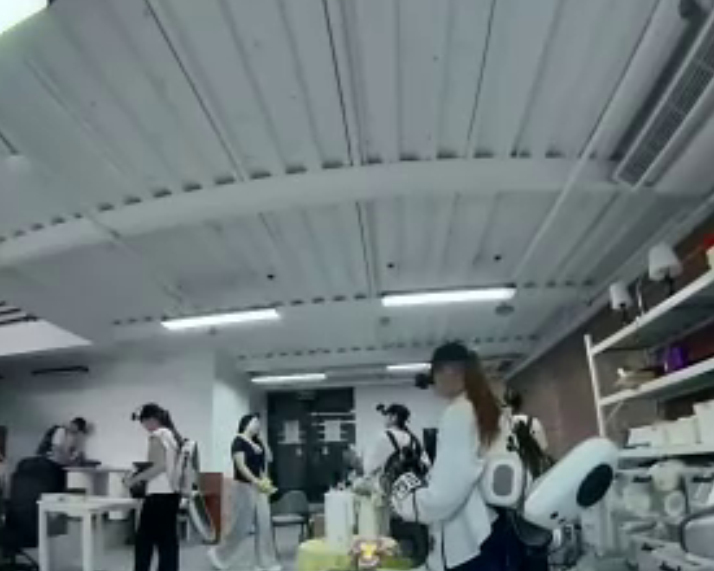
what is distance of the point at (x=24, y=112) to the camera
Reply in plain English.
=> The distance from the camera to the point at (x=24, y=112) is 1.88 meters.
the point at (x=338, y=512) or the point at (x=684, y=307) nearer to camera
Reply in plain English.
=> In this photo, of the point at (x=338, y=512) and the point at (x=684, y=307), the one closer to the camera is the point at (x=338, y=512).
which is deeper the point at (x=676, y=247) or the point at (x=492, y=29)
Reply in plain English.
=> Between the point at (x=676, y=247) and the point at (x=492, y=29), the greater distance from the camera belongs to the point at (x=676, y=247).
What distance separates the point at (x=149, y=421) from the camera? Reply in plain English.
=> The point at (x=149, y=421) is at a depth of 3.07 meters.
